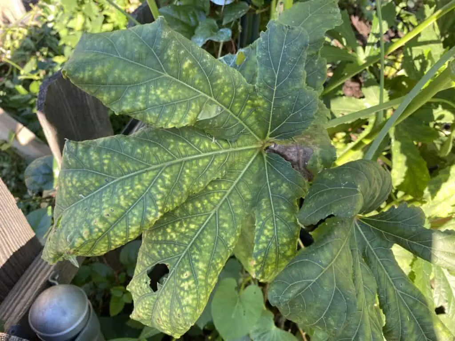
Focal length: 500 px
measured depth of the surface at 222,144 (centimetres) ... 46
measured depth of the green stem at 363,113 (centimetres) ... 53
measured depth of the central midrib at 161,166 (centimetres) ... 43
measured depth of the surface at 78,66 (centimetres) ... 39
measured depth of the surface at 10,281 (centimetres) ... 55
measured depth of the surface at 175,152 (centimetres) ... 44
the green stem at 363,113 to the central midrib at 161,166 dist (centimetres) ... 24
